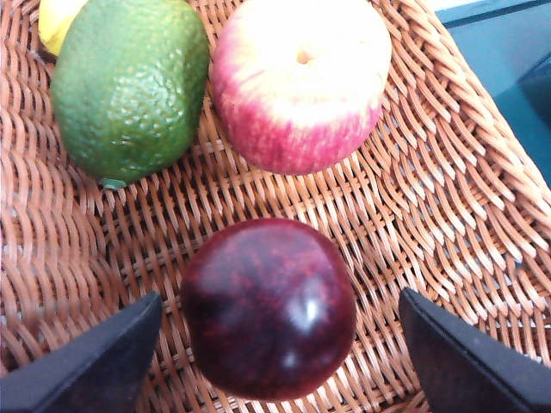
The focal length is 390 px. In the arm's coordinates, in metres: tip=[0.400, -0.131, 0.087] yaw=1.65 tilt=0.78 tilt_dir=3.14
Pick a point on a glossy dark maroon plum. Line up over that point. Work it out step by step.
Glossy dark maroon plum: pixel (269, 309)
Spot straight below the gripper: (285, 300)
Error right in the image ≈ -0.006 m
Error up in the image ≈ -0.005 m
Image right, in the arm's axes = (cos(yaw), sin(yaw)) = (cos(1.65), sin(1.65)) = (-0.079, 0.997)
Image up, in the arm's axes = (-sin(yaw), cos(yaw)) = (-0.997, -0.079)
Move = error right × image right + error up × image up = -0.006 × (-0.079, 0.997) + (-0.005) × (-0.997, -0.079) = (0.005, -0.006) m
New position = tip + move = (0.400, -0.131) + (0.005, -0.006) = (0.405, -0.137) m
Length of the move = √(0.005² + (-0.006)²) = 0.008 m
Already lined up (within 0.02 m)? 0.008 < 0.02, so yes
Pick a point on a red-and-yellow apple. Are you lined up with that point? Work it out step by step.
Red-and-yellow apple: pixel (300, 82)
Spot straight below the gripper: (285, 300)
Error right in the image ≈ 0.004 m
Error up in the image ≈ 0.070 m
Image right, in the arm's axes = (cos(yaw), sin(yaw)) = (cos(1.65), sin(1.65)) = (-0.079, 0.997)
Image up, in the arm's axes = (-sin(yaw), cos(yaw)) = (-0.997, -0.079)
Move = error right × image right + error up × image up = 0.004 × (-0.079, 0.997) + 0.070 × (-0.997, -0.079) = (-0.070, -0.002) m
New position = tip + move = (0.400, -0.131) + (-0.070, -0.002) = (0.330, -0.133) m
Length of the move = √((-0.070)² + (-0.002)²) = 0.070 m
Lined up (within 0.02 m)? 0.070 ≥ 0.02, so no
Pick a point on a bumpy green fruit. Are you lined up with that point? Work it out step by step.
Bumpy green fruit: pixel (130, 85)
Spot straight below the gripper: (285, 300)
Error right in the image ≈ -0.055 m
Error up in the image ≈ 0.075 m
Image right, in the arm's axes = (cos(yaw), sin(yaw)) = (cos(1.65), sin(1.65)) = (-0.079, 0.997)
Image up, in the arm's axes = (-sin(yaw), cos(yaw)) = (-0.997, -0.079)
Move = error right × image right + error up × image up = -0.055 × (-0.079, 0.997) + 0.075 × (-0.997, -0.079) = (-0.070, -0.061) m
New position = tip + move = (0.400, -0.131) + (-0.070, -0.061) = (0.330, -0.192) m
Length of the move = √((-0.070)² + (-0.061)²) = 0.093 m
Lined up (within 0.02 m)? 0.093 ≥ 0.02, so no
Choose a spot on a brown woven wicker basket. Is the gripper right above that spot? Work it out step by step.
Brown woven wicker basket: pixel (448, 214)
Spot straight below the gripper: (285, 300)
Error right in the image ≈ 0.072 m
Error up in the image ≈ 0.041 m
Image right, in the arm's axes = (cos(yaw), sin(yaw)) = (cos(1.65), sin(1.65)) = (-0.079, 0.997)
Image up, in the arm's axes = (-sin(yaw), cos(yaw)) = (-0.997, -0.079)
Move = error right × image right + error up × image up = 0.072 × (-0.079, 0.997) + 0.041 × (-0.997, -0.079) = (-0.047, 0.069) m
New position = tip + move = (0.400, -0.131) + (-0.047, 0.069) = (0.353, -0.062) m
Length of the move = √((-0.047)² + 0.069²) = 0.083 m
Lined up (within 0.02 m)? 0.083 ≥ 0.02, so no
